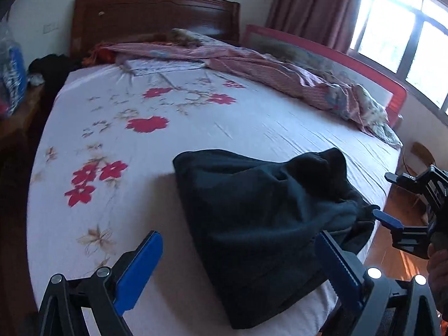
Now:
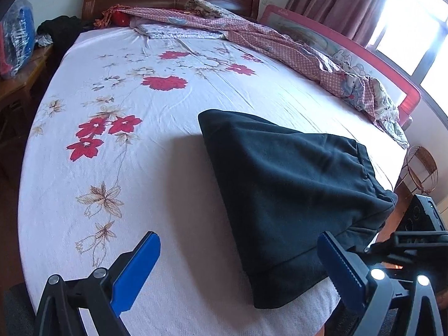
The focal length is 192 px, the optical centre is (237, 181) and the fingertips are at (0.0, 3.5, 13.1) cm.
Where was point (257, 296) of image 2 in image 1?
[233, 318]
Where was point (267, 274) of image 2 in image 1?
[240, 294]
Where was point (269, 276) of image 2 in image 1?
[243, 296]
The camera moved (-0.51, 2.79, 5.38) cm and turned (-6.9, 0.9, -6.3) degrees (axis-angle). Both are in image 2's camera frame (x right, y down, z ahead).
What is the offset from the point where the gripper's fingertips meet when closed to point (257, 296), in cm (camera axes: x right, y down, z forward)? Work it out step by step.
Match in image 1: (233, 318)
Lens distortion: too large to triangulate
Depth ~ 16.6 cm
Right of the camera ~ 2.1 cm
Down from the camera ~ 11.6 cm
From the fingertips = (right, down, depth) - fingertips = (2.1, 11.6, 16.6) - (0.0, 3.5, 13.1) = (2.1, 8.1, 3.5) cm
Between the fingers? no
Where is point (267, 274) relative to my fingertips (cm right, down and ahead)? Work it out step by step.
Match in image 1: (240, 294)
Lens distortion: too large to triangulate
Depth ~ 16.6 cm
Right of the camera ~ 2.9 cm
Down from the camera ~ 8.9 cm
From the fingertips = (right, down, depth) - fingertips = (2.9, 8.9, 16.6) - (0.0, 3.5, 13.1) = (2.9, 5.4, 3.5) cm
Between the fingers? no
